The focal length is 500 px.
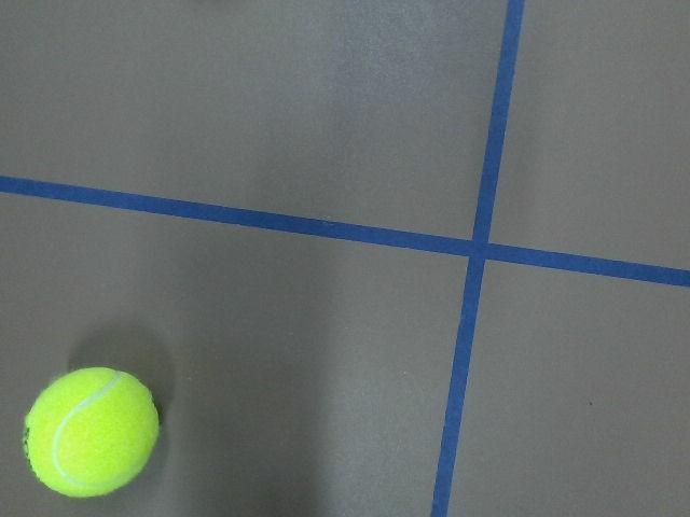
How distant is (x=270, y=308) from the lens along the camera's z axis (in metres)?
0.312

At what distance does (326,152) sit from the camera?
1.011 ft

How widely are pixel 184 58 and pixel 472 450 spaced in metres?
0.303

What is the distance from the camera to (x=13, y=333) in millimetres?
317

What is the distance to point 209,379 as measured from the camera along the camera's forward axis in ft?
1.030

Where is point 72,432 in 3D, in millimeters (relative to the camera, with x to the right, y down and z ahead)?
(-140, 90, 254)

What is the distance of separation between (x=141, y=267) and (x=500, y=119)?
241 mm

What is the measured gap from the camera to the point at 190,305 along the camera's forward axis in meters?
0.313

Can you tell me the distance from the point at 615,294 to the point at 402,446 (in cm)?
16.1

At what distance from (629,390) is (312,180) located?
0.235 meters

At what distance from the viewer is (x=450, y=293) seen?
30.8 cm

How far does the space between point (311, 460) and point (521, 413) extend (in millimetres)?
135

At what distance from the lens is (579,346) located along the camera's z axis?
307 mm

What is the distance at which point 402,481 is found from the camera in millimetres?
312

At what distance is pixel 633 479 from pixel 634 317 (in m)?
0.102

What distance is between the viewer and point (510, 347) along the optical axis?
308 millimetres

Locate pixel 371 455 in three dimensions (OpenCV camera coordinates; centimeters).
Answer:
(1.6, 12.5, 31.2)

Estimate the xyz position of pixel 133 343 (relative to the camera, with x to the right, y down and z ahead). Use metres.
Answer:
(-0.134, 0.055, 0.315)
